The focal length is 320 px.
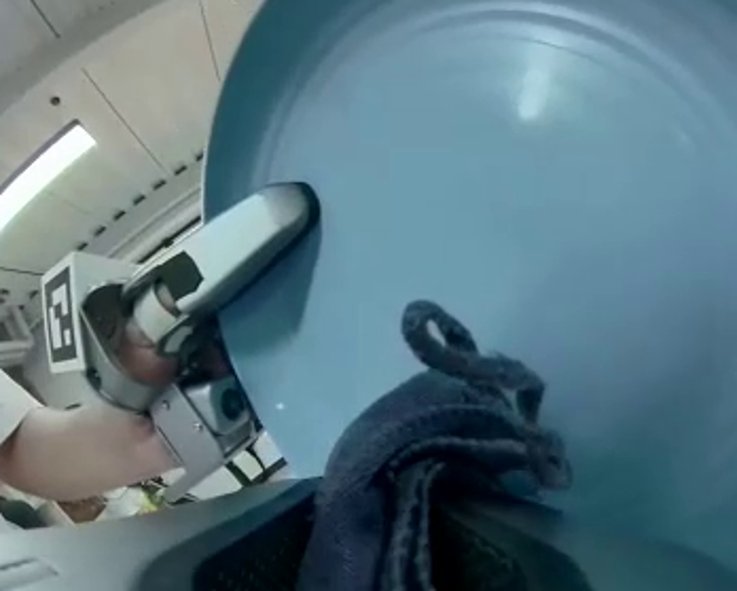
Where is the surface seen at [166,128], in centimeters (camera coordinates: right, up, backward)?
(-160.6, 137.0, -219.9)

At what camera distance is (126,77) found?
59.83 inches

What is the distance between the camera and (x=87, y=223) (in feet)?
7.897

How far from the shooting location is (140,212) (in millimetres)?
2810

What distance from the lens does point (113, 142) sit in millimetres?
1906

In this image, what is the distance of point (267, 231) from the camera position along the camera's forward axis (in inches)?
5.44

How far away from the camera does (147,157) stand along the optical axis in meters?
2.333

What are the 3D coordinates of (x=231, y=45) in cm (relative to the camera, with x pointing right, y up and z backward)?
(-95.8, 179.6, -189.5)

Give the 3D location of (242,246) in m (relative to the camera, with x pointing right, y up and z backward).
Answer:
(-0.057, 0.023, -0.139)

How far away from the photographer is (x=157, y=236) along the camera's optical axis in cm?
300.0

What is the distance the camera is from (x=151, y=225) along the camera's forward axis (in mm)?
2886

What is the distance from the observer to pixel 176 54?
165.1 centimetres
